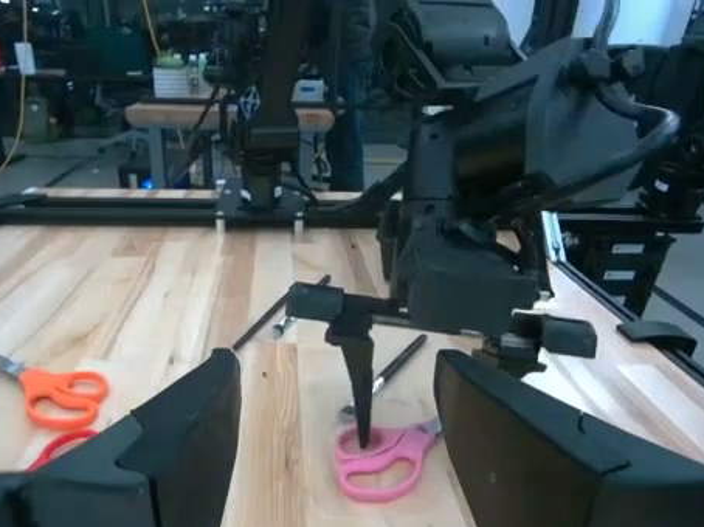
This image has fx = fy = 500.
Prompt: In this photo, which edge of the orange scissors at (x=51, y=386) faces toward the pink scissors at (x=399, y=444): right or left?
Response: right

Prompt: With left and right reversed by mistake, which of the pink scissors at (x=399, y=444) or the orange scissors at (x=51, y=386) would be picked as 'the one on the right'?
Response: the orange scissors

